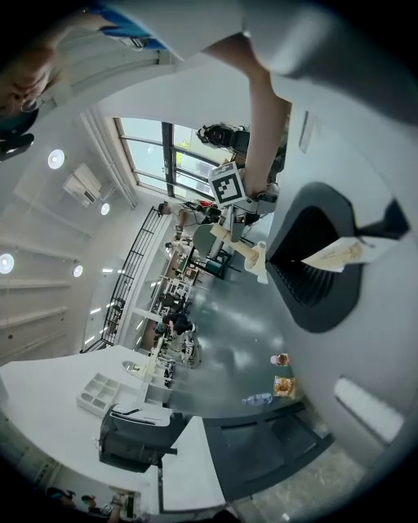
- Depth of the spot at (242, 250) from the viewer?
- roughly 1.2 ft
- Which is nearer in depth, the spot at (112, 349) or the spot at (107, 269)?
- the spot at (112, 349)
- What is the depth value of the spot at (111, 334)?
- roughly 16.5 ft
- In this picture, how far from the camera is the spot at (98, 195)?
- roughly 11.9 ft
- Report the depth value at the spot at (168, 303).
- roughly 13.1 ft
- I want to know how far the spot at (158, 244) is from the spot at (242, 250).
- roughly 20.2 ft
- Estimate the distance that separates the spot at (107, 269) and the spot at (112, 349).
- roughly 15.4 ft
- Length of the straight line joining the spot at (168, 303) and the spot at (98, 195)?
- roughly 16.6 ft
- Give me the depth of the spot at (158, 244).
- roughly 19.5 ft
